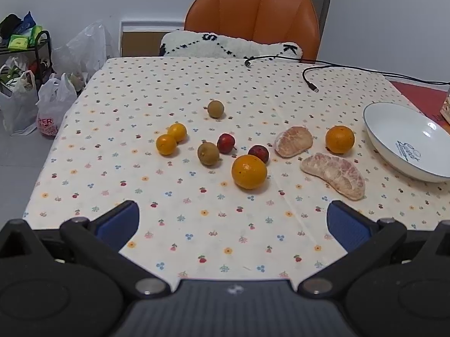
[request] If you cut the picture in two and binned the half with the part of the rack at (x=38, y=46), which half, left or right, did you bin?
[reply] Left
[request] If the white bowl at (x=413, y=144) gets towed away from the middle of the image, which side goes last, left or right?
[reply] Left
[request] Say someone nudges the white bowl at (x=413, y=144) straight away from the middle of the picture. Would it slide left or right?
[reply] Right
